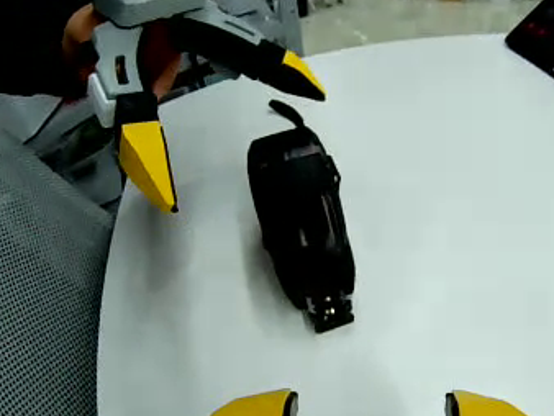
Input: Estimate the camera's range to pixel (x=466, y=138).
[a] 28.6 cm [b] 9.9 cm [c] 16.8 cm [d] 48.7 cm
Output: [a] 28.6 cm
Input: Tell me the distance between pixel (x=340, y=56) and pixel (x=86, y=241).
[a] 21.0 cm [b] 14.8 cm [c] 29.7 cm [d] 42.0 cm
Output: [d] 42.0 cm
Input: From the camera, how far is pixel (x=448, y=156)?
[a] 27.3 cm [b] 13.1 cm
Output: [a] 27.3 cm
